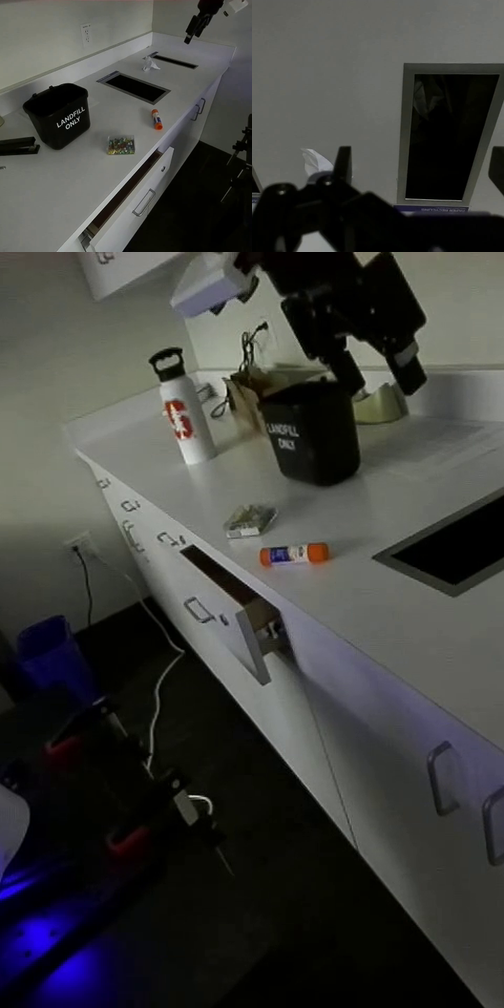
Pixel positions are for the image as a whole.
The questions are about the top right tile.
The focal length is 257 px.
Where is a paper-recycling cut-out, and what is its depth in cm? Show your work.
Position in the image: (446, 140)
Edges: (400, 131), (492, 136)
Size in pixels = √((492 - 400)² + (136 - 131)²) = 92 px
Actual size ≈ 16.2 cm
Distance from the camera = focal length · actual size / size in pixels = 257 · 16.2 / 92 = 45.3 cm
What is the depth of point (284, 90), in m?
0.423
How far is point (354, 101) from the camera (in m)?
0.427
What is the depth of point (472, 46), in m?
0.359
